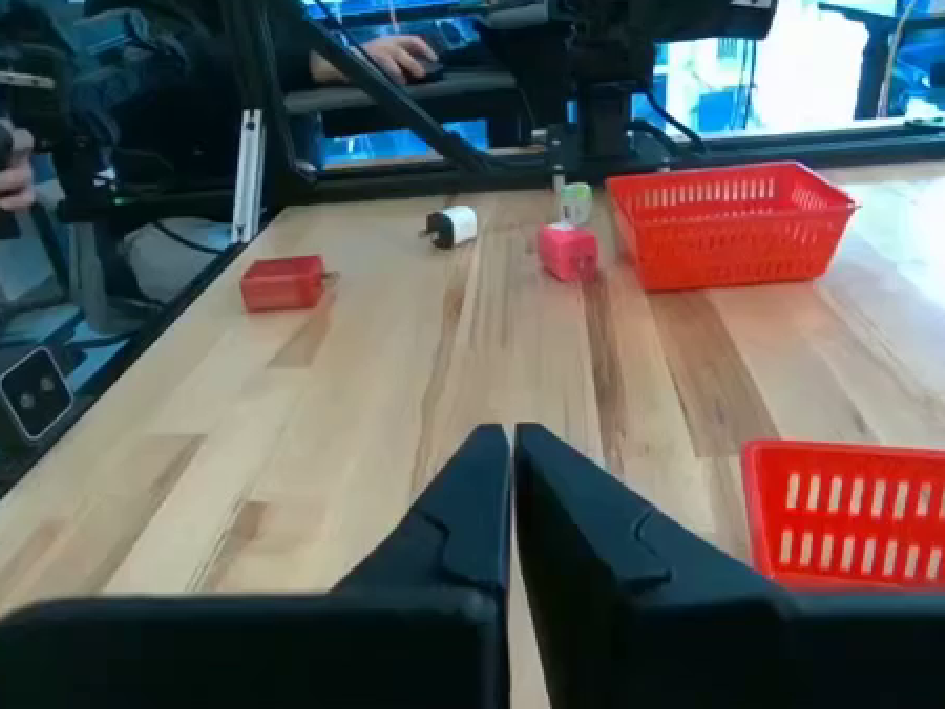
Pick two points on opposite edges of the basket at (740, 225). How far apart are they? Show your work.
True span ≈ 14.5 cm
Edge pixels: (624, 235), (848, 216)
Apparent span = √((848 - 624)² + (235 - 216)²) = 225 px
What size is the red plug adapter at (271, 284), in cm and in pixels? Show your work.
True span ≈ 6.4 cm
Edge pixels: (240, 287), (324, 280)
Apparent span = √((324 - 240)² + (287 - 280)²) = 84 px
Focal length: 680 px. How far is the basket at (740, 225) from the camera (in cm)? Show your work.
Depth = focal length × true span / apparent span = 680 × 14.5 / 225 = 43.8 cm
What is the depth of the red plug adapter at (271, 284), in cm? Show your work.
Depth = focal length × true span / apparent span = 680 × 6.4 / 84 = 51.8 cm
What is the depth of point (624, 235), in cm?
52.8
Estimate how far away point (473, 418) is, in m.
0.379
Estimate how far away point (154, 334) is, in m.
0.512
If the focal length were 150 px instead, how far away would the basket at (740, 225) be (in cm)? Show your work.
Depth = focal length × true span / apparent span = 150 × 14.5 / 225 = 9.7 cm
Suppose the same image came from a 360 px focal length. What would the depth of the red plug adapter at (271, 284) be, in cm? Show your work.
Depth = focal length × true span / apparent span = 360 × 6.4 / 84 = 27.4 cm
